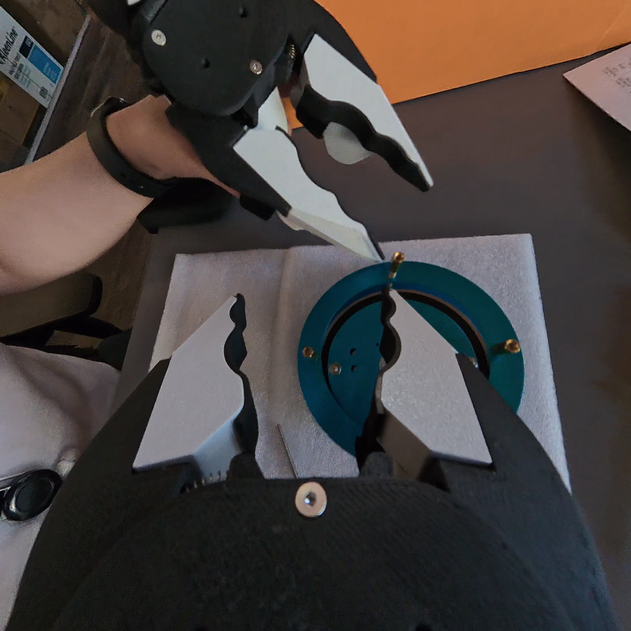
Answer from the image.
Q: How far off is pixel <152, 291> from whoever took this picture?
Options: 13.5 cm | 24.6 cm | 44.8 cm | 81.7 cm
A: 24.6 cm
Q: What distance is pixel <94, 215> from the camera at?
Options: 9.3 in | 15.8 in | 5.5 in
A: 9.3 in
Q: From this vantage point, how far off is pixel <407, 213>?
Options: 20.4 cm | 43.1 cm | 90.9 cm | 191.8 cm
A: 20.4 cm
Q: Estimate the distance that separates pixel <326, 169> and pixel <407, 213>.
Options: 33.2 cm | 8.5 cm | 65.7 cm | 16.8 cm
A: 8.5 cm
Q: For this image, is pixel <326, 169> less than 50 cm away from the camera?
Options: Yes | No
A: Yes
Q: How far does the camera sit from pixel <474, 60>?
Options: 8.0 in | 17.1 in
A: 8.0 in
